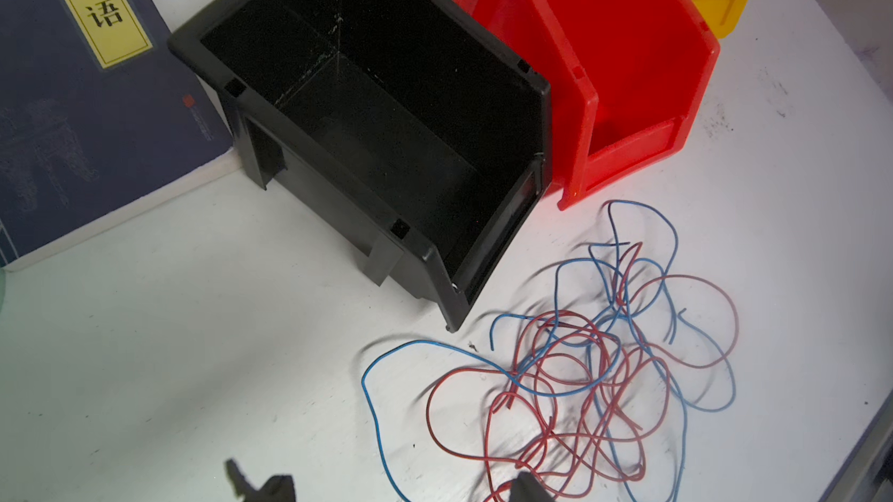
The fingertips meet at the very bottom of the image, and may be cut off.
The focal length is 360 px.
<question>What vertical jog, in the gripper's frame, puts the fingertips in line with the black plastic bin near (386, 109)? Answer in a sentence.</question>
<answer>The TCP, moving up or down in the tool frame to center on the black plastic bin near (386, 109), needs to go 3.1 in up.</answer>
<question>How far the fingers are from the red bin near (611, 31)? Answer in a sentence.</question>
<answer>That's about 13.1 in.</answer>
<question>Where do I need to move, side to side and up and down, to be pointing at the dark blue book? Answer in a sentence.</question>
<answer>Slide 7.1 in to the left and 2.8 in up.</answer>
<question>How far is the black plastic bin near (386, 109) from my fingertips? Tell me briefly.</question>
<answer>Looks like 9.0 in.</answer>
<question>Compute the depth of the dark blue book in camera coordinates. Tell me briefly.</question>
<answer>Roughly 7.8 in from the viewpoint.</answer>
